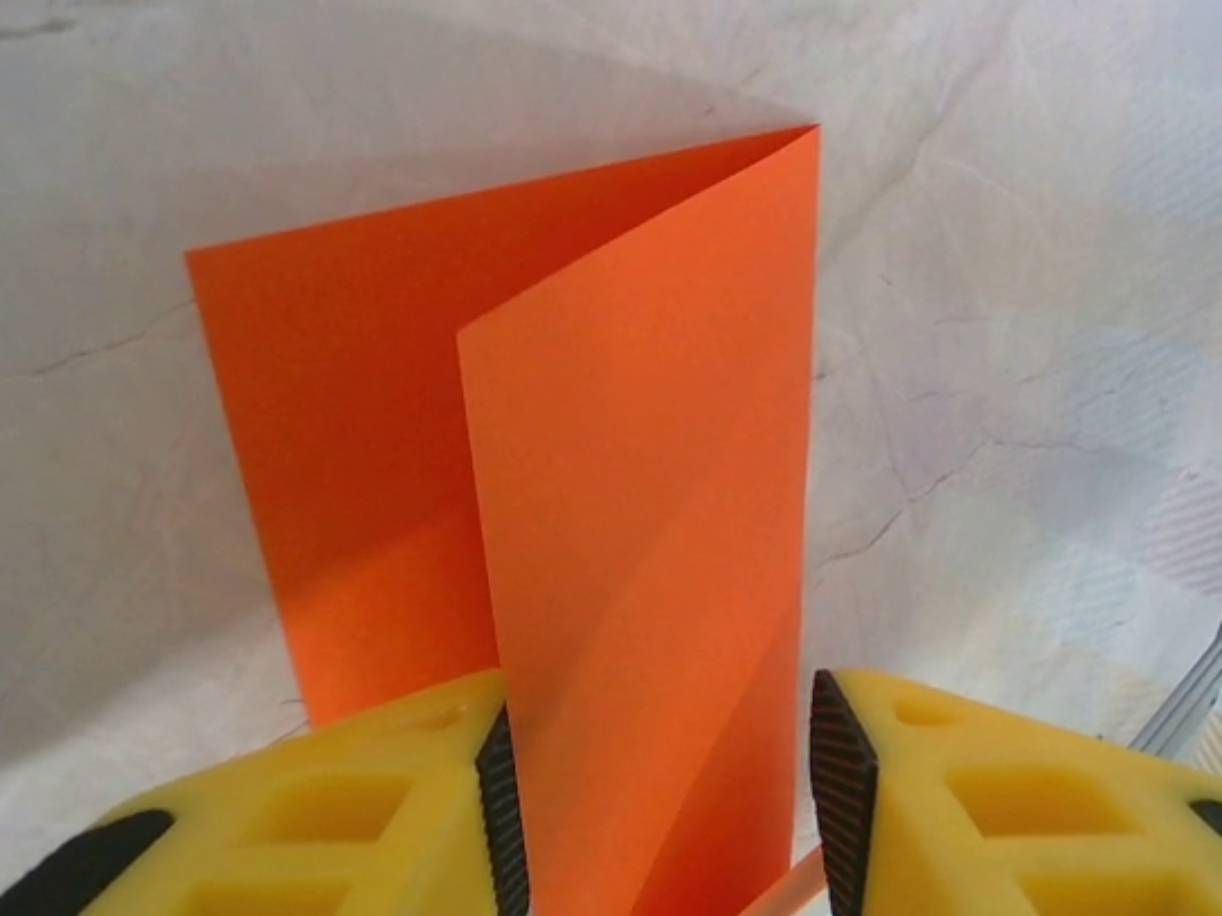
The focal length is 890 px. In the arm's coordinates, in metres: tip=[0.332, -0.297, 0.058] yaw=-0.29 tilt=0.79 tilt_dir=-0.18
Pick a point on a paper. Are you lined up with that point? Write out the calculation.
Paper: pixel (624, 302)
Going straight down, the gripper lands at: (502, 592)
Offset right in the picture ≈ 0.025 m
Offset up in the picture ≈ 0.032 m
Picture right, in the arm's axes = (cos(yaw), sin(yaw)) = (cos(-0.29), sin(-0.29)) = (0.958, -0.286)
Picture up, in the arm's axes = (-sin(yaw), cos(yaw)) = (0.286, 0.958)
Move = offset right × picture right + offset up × picture up = 0.025 × (0.958, -0.286) + 0.032 × (0.286, 0.958) = (0.033, 0.024) m
Goal = tip + move = (0.332, -0.297) + (0.033, 0.024) = (0.365, -0.273) m
Distance to move = √(0.033² + 0.024²) = 0.041 m
Lined up (within 0.02 m)? 0.041 ≥ 0.02, so no
